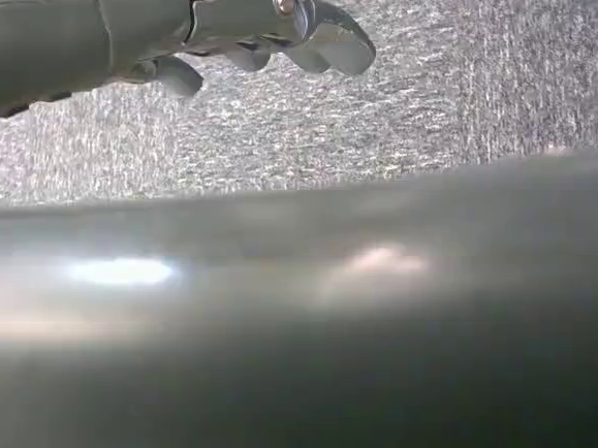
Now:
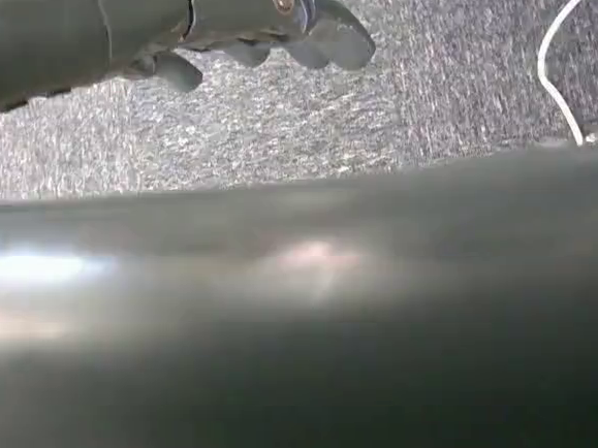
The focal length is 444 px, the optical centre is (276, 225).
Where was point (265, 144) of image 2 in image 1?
[312, 129]
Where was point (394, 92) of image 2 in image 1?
[458, 93]
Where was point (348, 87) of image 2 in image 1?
[409, 81]
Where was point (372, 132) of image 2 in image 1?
[428, 133]
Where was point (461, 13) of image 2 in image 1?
[547, 17]
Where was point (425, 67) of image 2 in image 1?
[496, 71]
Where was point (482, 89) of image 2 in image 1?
[557, 103]
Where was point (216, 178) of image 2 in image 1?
[255, 157]
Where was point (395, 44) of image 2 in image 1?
[467, 42]
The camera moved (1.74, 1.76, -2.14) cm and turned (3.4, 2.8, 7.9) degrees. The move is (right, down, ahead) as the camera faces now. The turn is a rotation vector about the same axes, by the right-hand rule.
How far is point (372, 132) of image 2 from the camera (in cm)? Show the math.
In image 1: (428, 133)
Lens distortion: small
Without the rotation = (428, 133) rotated by (-3.4, -2.8, -7.9) degrees = (391, 143)
Disparity in x = 391 - 372 = 19 px
Pixels from centre = 391 - 276 = 115 px
Depth = (focal length × move right - pixels from centre × move ahead) / disparity = (444 × 1.74 - 115 × (-2.14)) / 19 = (772.56 - (-246.1)) / 19 = 1018.66 / 19 = 53.6 cm
